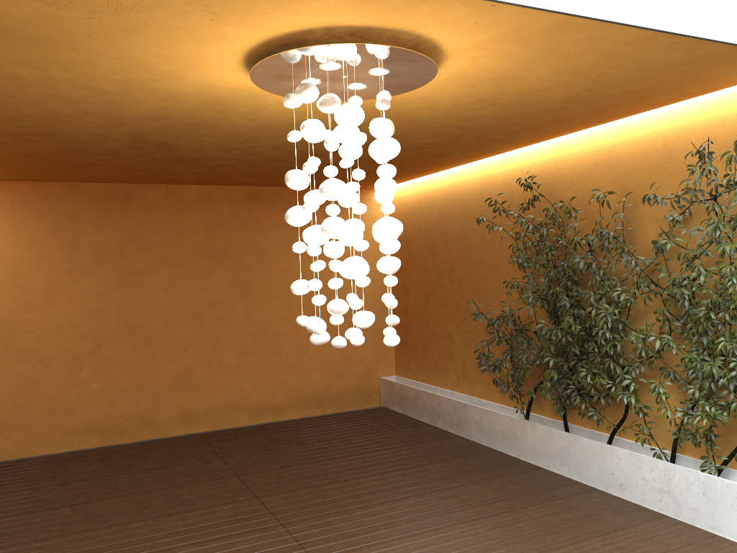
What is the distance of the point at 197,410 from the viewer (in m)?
7.74

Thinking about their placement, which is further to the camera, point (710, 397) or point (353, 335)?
point (710, 397)

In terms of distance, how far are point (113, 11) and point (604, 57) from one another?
98.9 inches

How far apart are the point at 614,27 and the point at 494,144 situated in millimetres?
2845

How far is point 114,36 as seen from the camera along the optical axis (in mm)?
2922

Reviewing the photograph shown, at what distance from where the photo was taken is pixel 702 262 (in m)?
4.35

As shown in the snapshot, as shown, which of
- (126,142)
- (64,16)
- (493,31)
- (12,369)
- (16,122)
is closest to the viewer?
(64,16)

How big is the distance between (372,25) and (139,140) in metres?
2.91

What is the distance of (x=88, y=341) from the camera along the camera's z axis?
7.21 meters

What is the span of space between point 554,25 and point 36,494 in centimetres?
561

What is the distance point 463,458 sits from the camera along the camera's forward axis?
6.24 metres

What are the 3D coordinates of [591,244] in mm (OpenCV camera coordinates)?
(1801, -258, 5145)

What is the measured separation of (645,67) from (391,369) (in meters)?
5.90

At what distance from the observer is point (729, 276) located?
405 centimetres

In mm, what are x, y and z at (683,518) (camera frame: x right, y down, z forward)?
(2238, 1722, 4537)

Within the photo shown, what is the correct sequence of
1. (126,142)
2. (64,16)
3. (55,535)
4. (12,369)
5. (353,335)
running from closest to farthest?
(64,16)
(353,335)
(55,535)
(126,142)
(12,369)

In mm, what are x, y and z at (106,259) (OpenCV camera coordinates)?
(-2995, -194, 7306)

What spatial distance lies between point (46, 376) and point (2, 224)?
5.61 feet

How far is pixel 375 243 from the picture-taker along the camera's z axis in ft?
28.9

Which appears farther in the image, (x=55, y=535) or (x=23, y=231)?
(x=23, y=231)

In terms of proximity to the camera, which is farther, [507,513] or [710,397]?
[507,513]

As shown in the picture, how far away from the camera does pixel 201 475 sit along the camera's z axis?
603 centimetres

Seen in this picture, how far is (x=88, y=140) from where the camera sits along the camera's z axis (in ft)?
16.6
